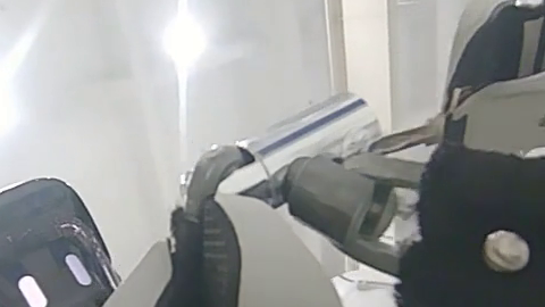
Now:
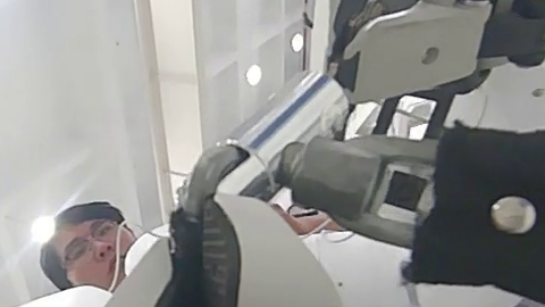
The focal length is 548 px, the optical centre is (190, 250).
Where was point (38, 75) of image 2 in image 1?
[233, 133]
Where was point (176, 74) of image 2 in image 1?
hidden
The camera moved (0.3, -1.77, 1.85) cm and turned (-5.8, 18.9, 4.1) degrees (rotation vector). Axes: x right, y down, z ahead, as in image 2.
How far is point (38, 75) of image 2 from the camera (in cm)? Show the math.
Match in image 1: (233, 133)
Lens distortion: small
Without the rotation = (233, 133) rotated by (5.8, -18.9, -4.1) degrees = (36, 72)
Disparity in y = 72 - 75 = -3 px, too small to triangulate
Depth ≈ 442.6 cm
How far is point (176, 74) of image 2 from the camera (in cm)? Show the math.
Match in image 1: hidden, so can't triangulate
Depth ≈ 519.8 cm
